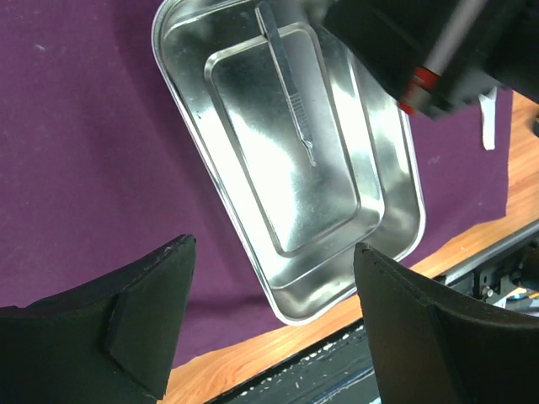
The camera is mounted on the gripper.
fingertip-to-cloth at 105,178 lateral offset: 0.11 meters to the left
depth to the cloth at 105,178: 0.21 meters
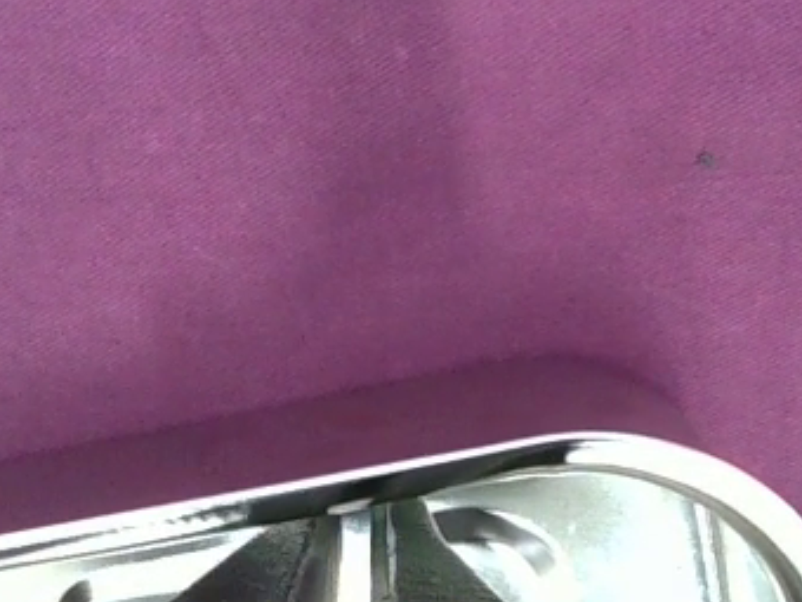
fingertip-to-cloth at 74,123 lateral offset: 0.04 meters to the left
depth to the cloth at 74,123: 0.13 meters
